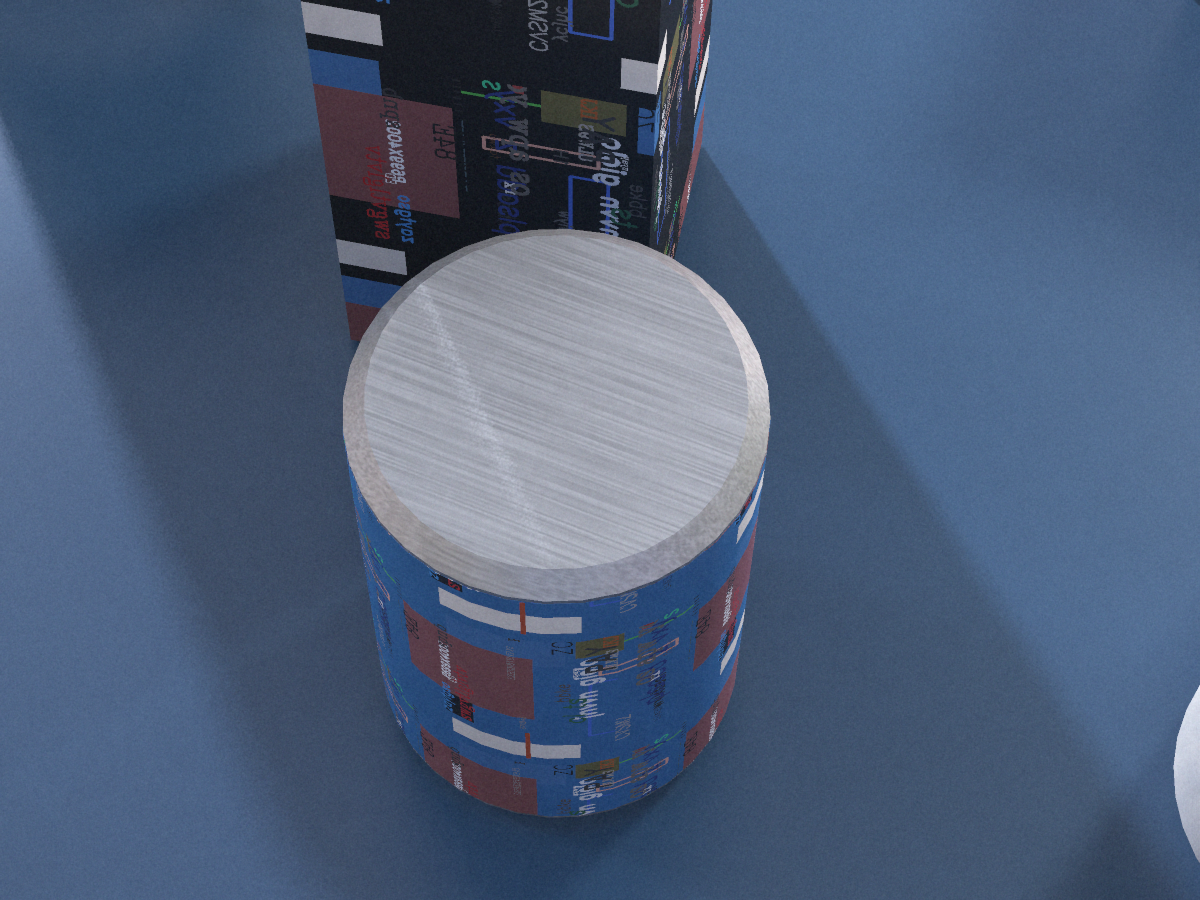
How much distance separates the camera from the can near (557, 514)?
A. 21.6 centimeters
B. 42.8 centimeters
B. 42.8 centimeters
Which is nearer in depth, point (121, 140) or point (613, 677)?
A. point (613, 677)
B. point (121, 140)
A. point (613, 677)
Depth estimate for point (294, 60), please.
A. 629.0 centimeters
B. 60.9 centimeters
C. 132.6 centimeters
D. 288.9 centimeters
B. 60.9 centimeters
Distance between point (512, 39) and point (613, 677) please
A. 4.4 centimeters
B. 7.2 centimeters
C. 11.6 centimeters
C. 11.6 centimeters
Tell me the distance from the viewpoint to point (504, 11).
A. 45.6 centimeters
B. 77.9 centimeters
A. 45.6 centimeters
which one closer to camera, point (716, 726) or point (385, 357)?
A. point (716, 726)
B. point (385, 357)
B. point (385, 357)
